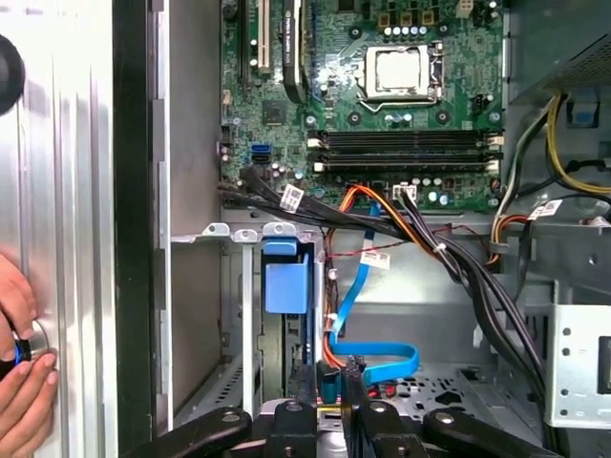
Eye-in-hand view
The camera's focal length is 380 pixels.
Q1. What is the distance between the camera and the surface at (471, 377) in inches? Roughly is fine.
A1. approximately 13 inches

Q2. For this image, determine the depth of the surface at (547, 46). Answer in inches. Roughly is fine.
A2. approximately 10 inches

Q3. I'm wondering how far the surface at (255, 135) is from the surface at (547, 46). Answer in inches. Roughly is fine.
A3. approximately 9 inches

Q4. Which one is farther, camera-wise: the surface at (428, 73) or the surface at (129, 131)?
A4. the surface at (428, 73)

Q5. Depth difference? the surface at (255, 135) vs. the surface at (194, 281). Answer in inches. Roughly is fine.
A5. approximately 2 inches

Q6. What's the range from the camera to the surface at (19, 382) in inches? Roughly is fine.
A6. approximately 14 inches

